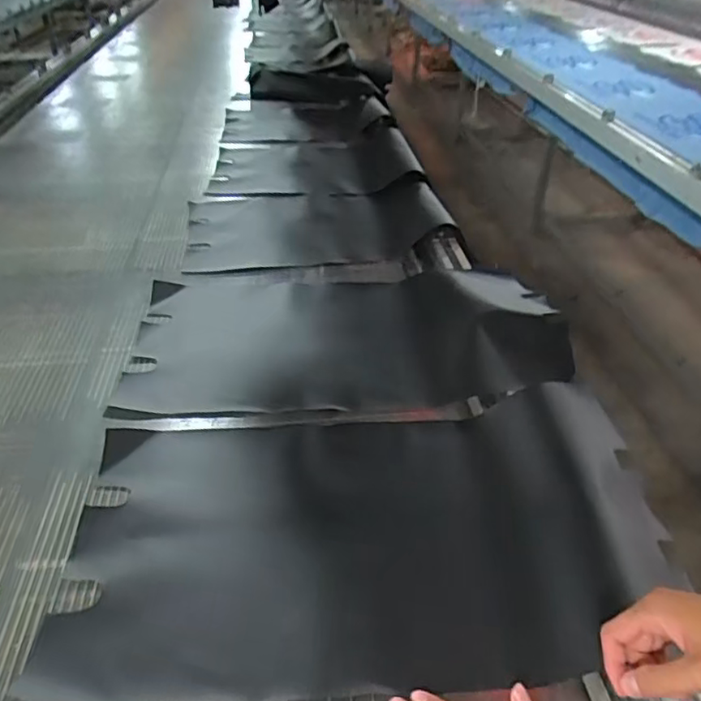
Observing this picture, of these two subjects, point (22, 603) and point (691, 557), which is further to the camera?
point (691, 557)

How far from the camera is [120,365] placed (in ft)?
2.913

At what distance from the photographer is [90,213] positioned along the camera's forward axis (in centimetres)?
137.8

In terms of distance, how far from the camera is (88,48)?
2386 mm

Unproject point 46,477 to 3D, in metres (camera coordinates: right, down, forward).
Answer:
(-0.376, 0.157, 0.727)

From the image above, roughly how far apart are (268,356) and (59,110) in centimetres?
165.6

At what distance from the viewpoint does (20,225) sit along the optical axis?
51.08 inches

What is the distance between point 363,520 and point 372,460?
7.7 centimetres

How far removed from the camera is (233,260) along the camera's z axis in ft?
3.869

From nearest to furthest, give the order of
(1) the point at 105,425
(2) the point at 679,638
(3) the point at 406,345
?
(2) the point at 679,638 → (1) the point at 105,425 → (3) the point at 406,345

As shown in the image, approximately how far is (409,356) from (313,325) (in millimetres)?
177

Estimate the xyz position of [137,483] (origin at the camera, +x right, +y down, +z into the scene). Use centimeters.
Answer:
(-26.3, 16.4, 72.3)

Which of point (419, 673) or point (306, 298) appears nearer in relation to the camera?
point (419, 673)

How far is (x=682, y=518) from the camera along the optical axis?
1.668m

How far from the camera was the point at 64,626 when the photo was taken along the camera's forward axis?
22.88 inches

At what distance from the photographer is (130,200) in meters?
1.397

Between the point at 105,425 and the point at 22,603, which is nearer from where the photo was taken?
the point at 22,603

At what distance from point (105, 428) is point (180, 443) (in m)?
0.099

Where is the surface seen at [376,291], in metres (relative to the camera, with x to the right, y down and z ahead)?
(0.047, -0.104, 1.041)

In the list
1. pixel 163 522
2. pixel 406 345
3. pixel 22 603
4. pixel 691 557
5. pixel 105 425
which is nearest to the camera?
pixel 22 603

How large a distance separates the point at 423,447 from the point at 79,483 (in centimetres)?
43.2

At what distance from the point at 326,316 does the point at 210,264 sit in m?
0.322

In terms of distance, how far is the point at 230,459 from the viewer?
0.752 m
